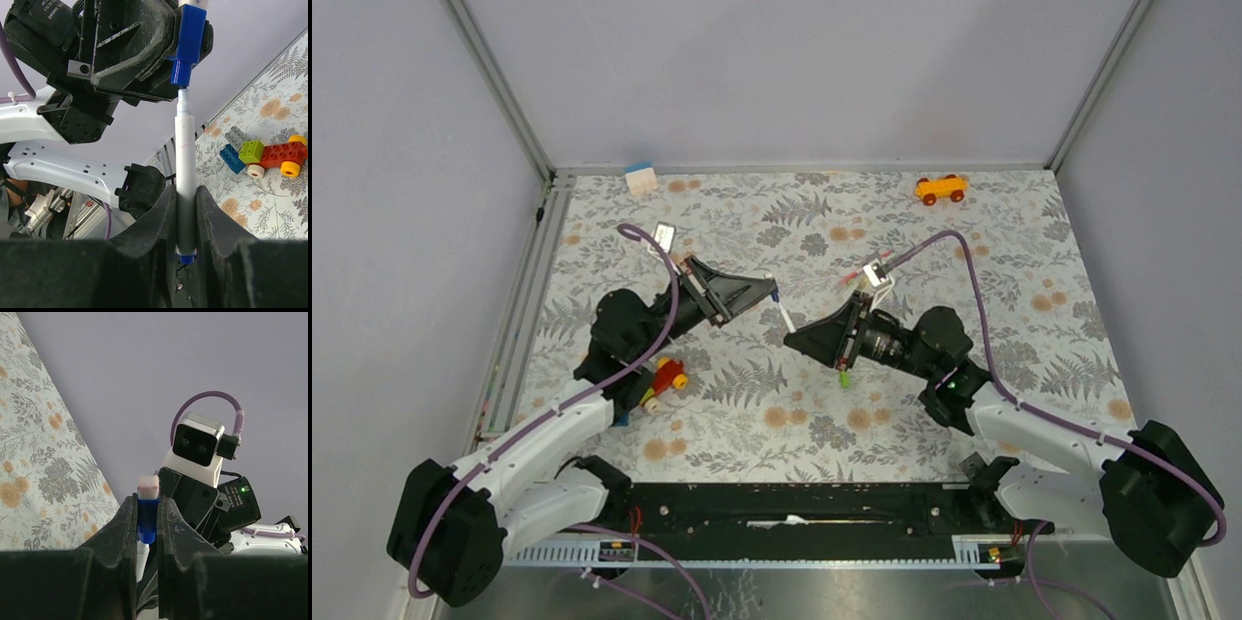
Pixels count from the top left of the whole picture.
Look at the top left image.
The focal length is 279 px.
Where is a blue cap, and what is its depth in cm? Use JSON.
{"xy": [190, 35], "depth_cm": 11.8}
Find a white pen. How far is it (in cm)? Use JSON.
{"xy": [185, 166], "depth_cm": 12.8}
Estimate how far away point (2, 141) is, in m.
0.391
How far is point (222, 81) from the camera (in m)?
0.745
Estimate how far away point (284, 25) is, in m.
0.697
